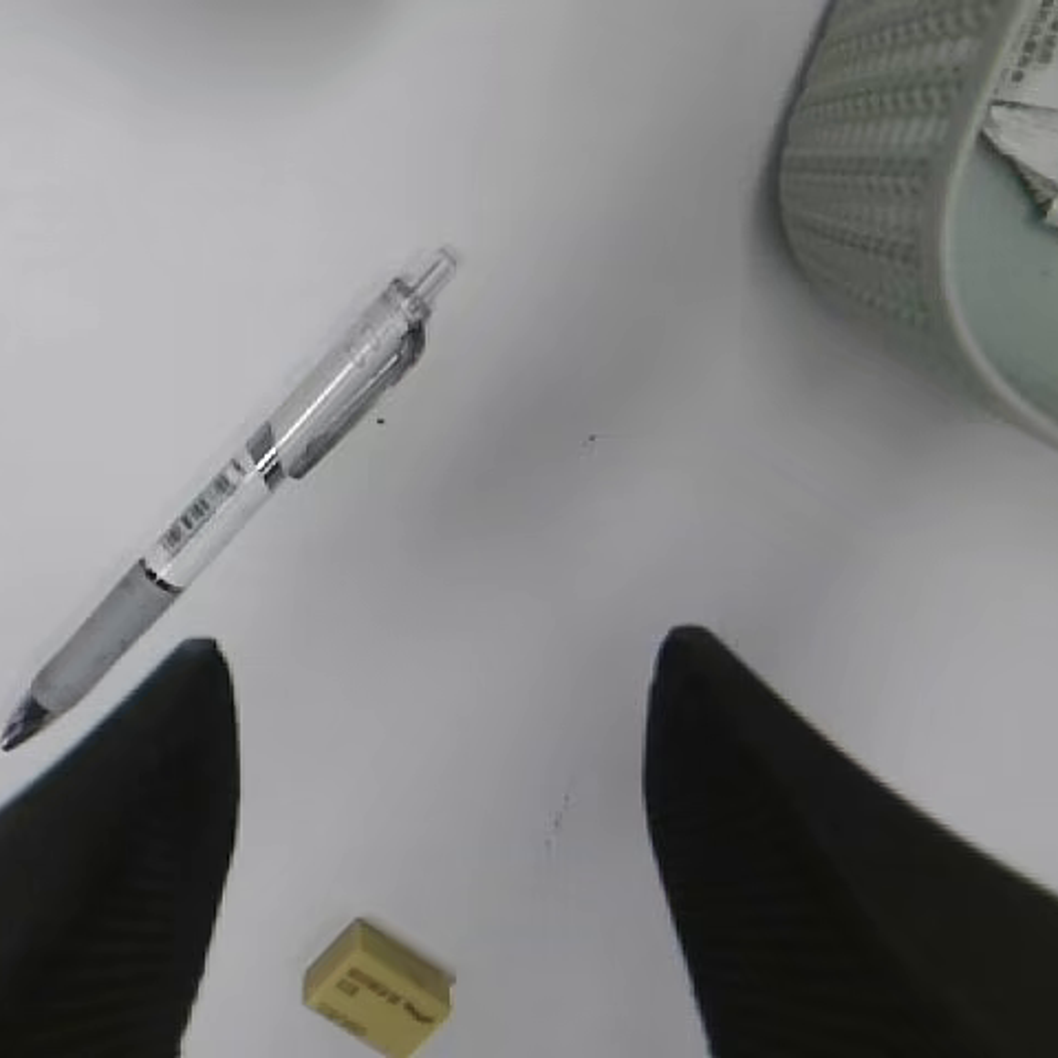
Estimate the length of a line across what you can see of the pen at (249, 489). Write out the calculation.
True span ≈ 14.8 cm
Endpoints: (10, 749), (455, 266)
Span in pixels = √((455 - 10)² + (749 - 266)²) = 657 px
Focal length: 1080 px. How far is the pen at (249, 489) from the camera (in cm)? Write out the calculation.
Depth = focal length · true span / span in pixels = 1080 · 14.8 / 657 = 24.3 cm
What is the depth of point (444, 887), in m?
0.279
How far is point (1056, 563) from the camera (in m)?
0.275
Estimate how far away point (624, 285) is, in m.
0.238
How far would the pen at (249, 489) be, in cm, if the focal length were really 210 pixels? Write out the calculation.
Depth = focal length · true span / span in pixels = 210 · 14.8 / 657 = 4.7 cm
